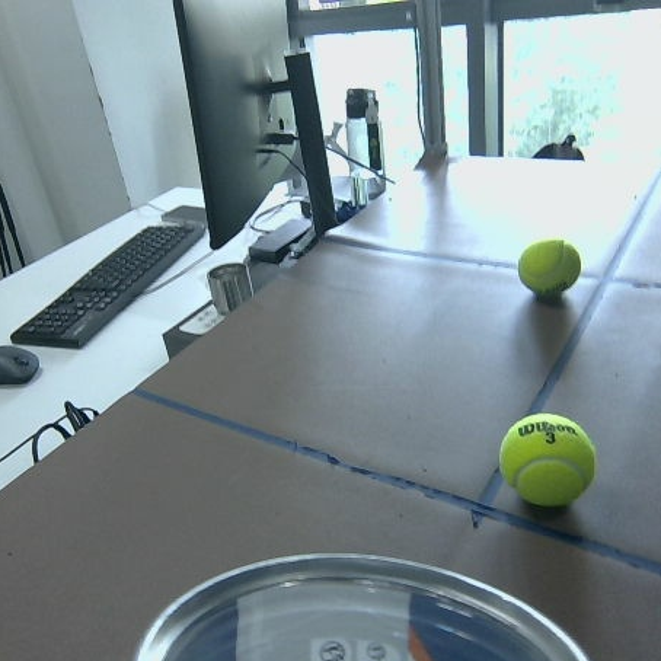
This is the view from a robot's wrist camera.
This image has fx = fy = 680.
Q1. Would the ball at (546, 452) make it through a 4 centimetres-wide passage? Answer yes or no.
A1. No

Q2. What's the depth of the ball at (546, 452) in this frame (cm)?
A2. 48.7 centimetres

